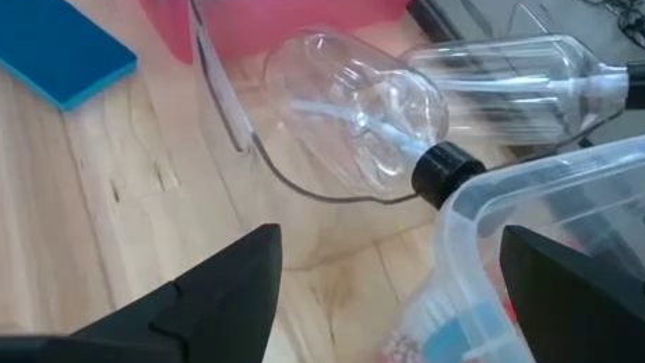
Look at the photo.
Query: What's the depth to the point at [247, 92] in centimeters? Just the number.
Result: 35
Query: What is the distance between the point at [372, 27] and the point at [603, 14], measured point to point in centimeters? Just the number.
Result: 282
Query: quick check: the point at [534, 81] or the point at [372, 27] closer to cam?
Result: point at [534, 81]
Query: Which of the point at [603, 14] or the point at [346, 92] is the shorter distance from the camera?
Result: point at [346, 92]
